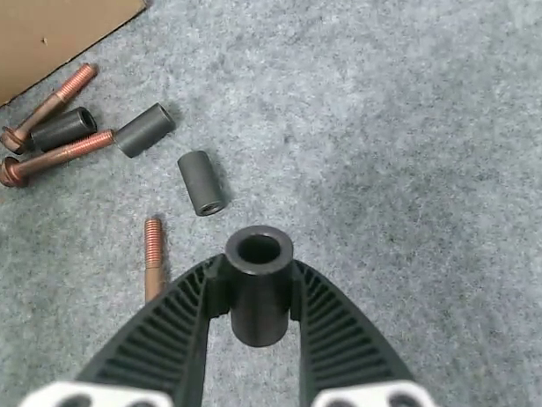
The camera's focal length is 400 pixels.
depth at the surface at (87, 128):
10 in
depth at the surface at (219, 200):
9 in
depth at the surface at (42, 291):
10 in
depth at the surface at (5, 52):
10 in
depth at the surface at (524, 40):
9 in
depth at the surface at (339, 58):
9 in
